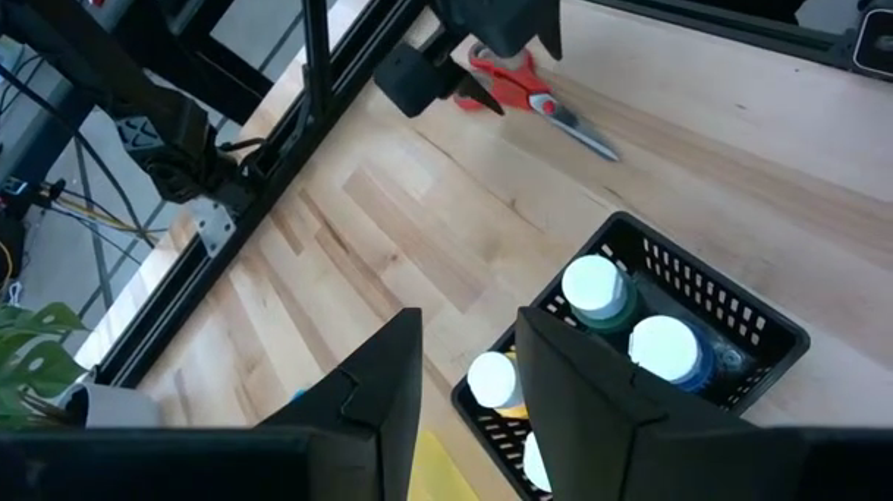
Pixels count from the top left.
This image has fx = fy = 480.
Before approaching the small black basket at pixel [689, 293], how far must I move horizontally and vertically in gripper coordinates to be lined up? right by 0.140 metres, down by 0.066 metres
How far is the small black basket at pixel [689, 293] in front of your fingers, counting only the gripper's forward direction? 0.150 metres
